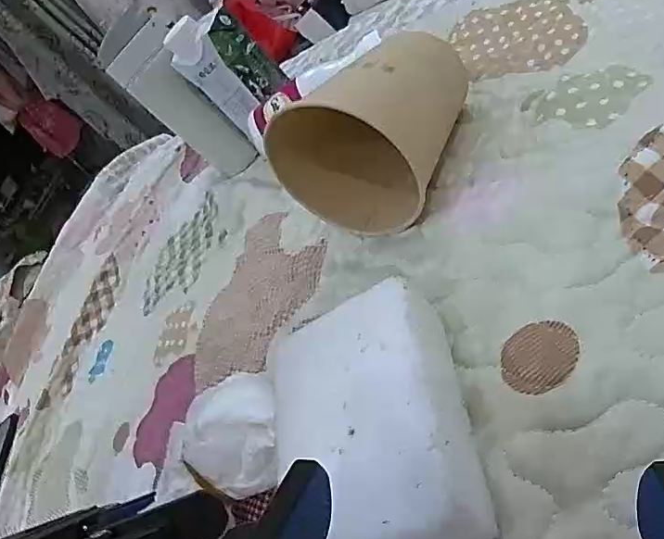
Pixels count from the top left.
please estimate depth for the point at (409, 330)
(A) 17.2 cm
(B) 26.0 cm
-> A
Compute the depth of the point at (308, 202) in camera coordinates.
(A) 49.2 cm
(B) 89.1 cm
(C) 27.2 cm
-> C
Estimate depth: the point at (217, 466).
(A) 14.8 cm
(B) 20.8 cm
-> B
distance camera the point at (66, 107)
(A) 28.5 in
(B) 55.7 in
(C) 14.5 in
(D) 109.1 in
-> D
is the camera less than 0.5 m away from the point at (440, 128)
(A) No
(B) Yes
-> B
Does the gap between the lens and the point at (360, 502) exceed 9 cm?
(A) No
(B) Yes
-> B
